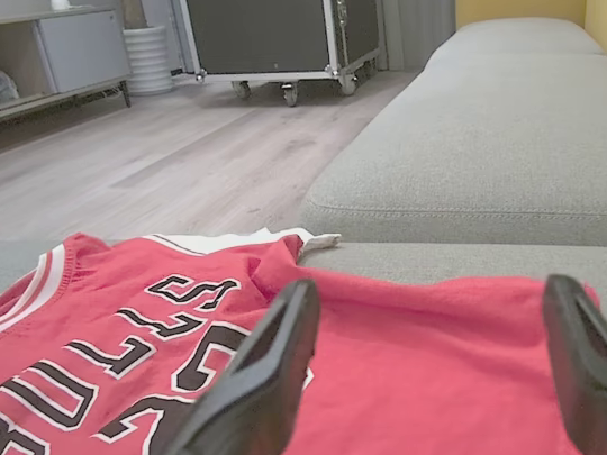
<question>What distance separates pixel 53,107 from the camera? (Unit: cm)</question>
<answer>Roughly 327 cm.</answer>
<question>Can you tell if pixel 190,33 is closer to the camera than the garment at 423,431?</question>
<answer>No.</answer>
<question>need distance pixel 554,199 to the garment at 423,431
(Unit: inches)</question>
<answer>17 in or so.</answer>
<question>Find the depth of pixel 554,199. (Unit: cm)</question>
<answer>About 57 cm from the camera.</answer>
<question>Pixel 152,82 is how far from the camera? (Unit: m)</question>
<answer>About 3.38 m.</answer>
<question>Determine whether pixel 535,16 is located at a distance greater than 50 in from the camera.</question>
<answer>Yes.</answer>
